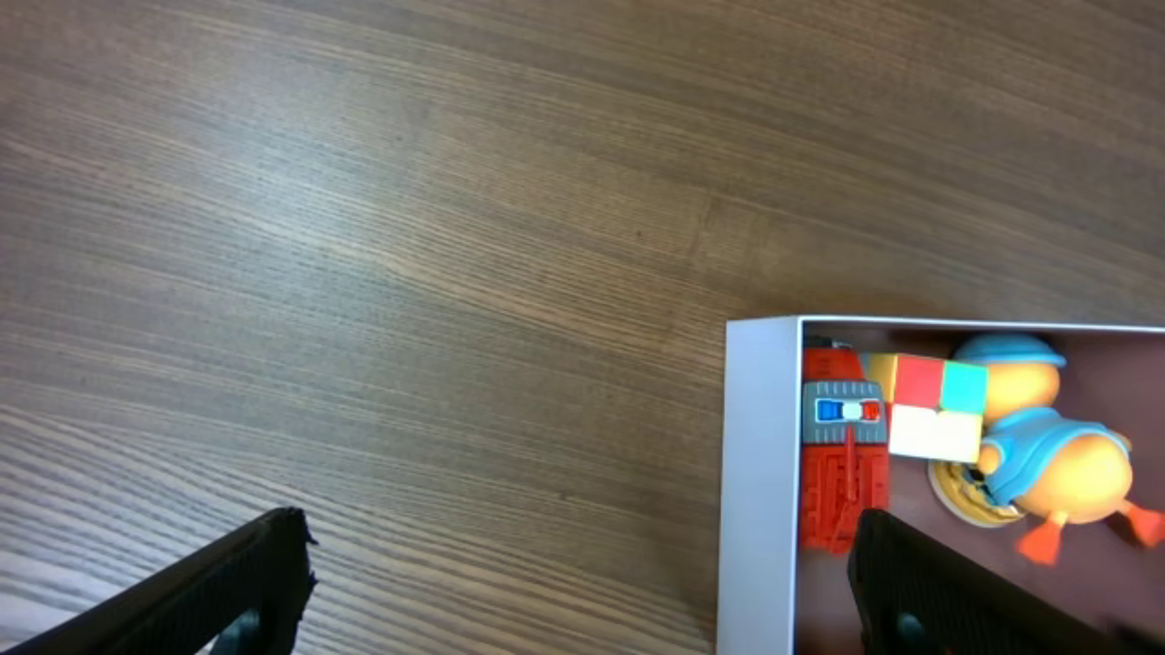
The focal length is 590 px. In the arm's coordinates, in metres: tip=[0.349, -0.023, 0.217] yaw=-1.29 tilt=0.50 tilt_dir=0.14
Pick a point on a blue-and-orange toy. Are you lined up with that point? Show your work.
Blue-and-orange toy: pixel (1053, 466)
Where the gripper would land: (548, 408)
Offset right in the image ≈ 0.239 m
Offset up in the image ≈ -0.022 m
Image right, in the arm's axes = (cos(yaw), sin(yaw)) = (cos(-1.29), sin(-1.29)) = (0.277, -0.961)
Image up, in the arm's axes = (-sin(yaw), cos(yaw)) = (0.961, 0.277)
Move = offset right · image right + offset up · image up = 0.239 · (0.277, -0.961) + (-0.022) · (0.961, 0.277) = (0.045, -0.236) m
New position = tip + move = (0.349, -0.023) + (0.045, -0.236) = (0.394, -0.259) m
Distance to move = √(0.045² + (-0.236)²) = 0.240 m
Lined up (within 0.02 m)? 0.240 ≥ 0.02, so no
